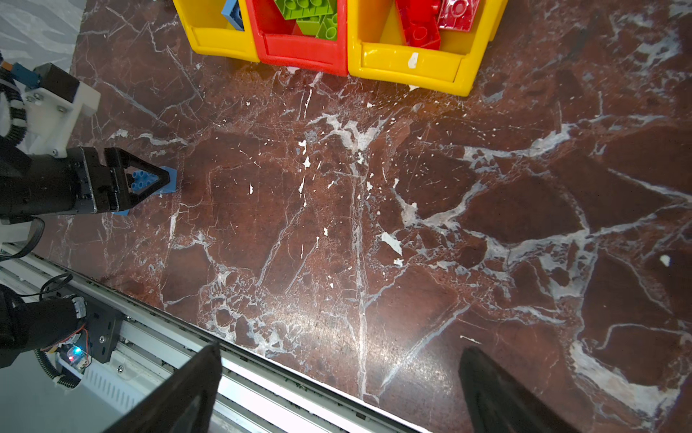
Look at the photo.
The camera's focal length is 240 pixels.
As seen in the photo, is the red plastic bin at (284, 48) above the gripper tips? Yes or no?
yes
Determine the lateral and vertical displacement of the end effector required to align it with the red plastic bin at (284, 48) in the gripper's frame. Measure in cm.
5.5 centimetres left, 12.4 centimetres up
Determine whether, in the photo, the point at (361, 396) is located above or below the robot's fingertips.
below
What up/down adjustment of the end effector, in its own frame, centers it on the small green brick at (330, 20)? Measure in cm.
15.2 centimetres up
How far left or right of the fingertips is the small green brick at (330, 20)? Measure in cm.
0.4 centimetres left
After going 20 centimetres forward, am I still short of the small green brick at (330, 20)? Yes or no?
yes
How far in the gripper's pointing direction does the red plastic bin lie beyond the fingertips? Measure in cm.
26.5 centimetres
